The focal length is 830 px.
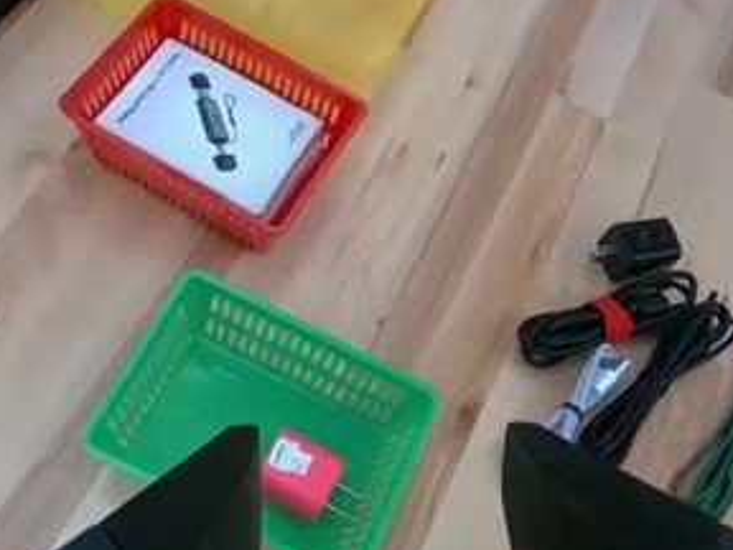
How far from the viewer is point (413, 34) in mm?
628

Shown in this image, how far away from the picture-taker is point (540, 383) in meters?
0.517

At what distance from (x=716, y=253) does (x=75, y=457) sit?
448 millimetres

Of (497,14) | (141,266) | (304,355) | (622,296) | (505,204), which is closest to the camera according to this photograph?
(304,355)

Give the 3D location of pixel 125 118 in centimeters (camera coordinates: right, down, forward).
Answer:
(-14.7, -9.5, 49.9)

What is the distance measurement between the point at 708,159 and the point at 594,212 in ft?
0.376

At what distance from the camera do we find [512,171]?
588 mm

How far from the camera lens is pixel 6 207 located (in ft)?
1.613

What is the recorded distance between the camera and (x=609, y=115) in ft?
2.071

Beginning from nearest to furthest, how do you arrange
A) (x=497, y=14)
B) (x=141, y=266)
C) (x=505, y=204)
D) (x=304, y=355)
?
(x=304, y=355)
(x=141, y=266)
(x=505, y=204)
(x=497, y=14)

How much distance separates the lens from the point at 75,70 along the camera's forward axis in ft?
1.796

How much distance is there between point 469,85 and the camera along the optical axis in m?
0.617

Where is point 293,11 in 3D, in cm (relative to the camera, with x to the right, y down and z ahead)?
(-5.4, -19.3, 61.3)

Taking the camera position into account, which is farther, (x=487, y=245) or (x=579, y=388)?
(x=487, y=245)

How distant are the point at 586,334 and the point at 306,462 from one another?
201 mm

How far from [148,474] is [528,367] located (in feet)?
0.800

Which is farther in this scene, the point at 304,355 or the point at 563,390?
the point at 563,390

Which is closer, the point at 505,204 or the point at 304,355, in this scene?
the point at 304,355

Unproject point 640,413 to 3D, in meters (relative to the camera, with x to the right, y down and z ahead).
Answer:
(0.164, 0.084, 0.502)

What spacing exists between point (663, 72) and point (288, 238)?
0.340m

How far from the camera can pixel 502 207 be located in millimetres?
572

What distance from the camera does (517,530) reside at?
9.7 cm

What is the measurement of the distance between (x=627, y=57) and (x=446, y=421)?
345mm
